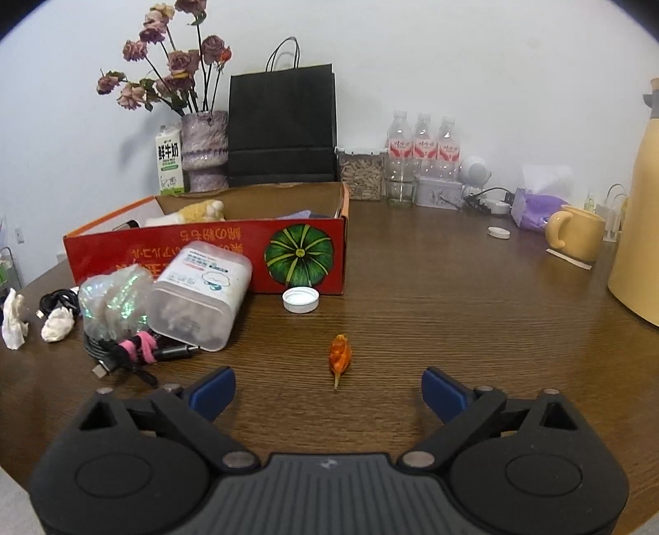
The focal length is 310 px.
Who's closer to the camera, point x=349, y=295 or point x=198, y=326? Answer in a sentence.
In the depth comparison of point x=349, y=295 and point x=198, y=326, the closer one is point x=198, y=326.

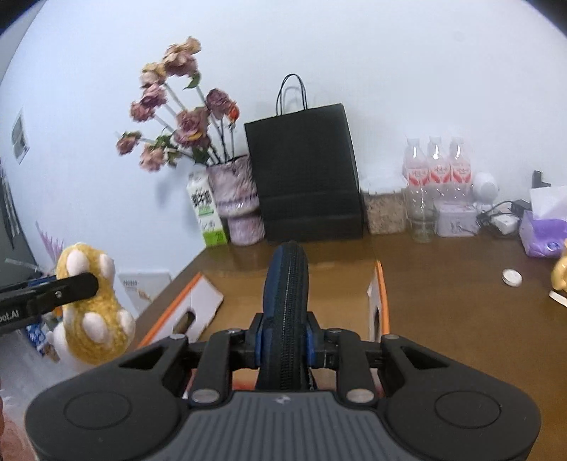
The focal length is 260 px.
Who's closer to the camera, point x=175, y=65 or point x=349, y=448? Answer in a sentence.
In the depth comparison of point x=175, y=65 and point x=349, y=448, the closer one is point x=349, y=448.

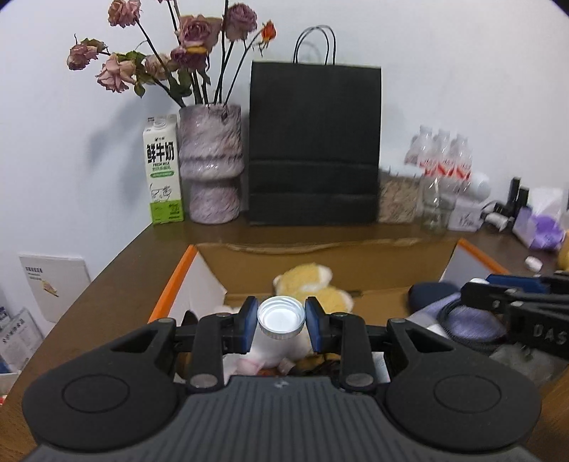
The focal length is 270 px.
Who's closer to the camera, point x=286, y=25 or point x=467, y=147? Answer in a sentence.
In the depth comparison of point x=286, y=25 and point x=467, y=147, the closer one is point x=286, y=25.

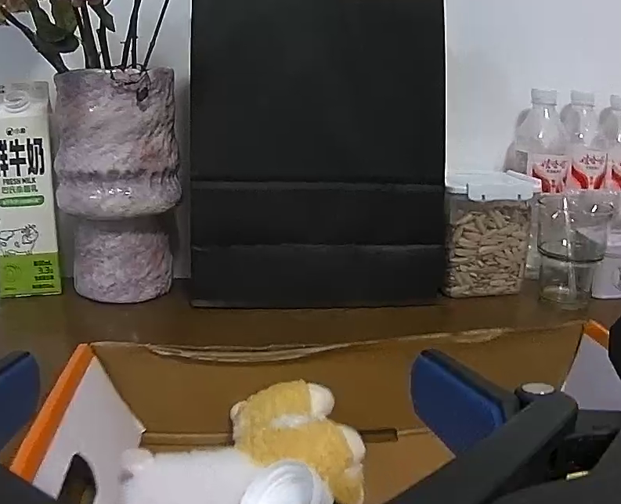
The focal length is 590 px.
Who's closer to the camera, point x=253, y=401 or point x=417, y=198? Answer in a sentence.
In the depth comparison of point x=253, y=401 and point x=417, y=198, the closer one is point x=253, y=401.

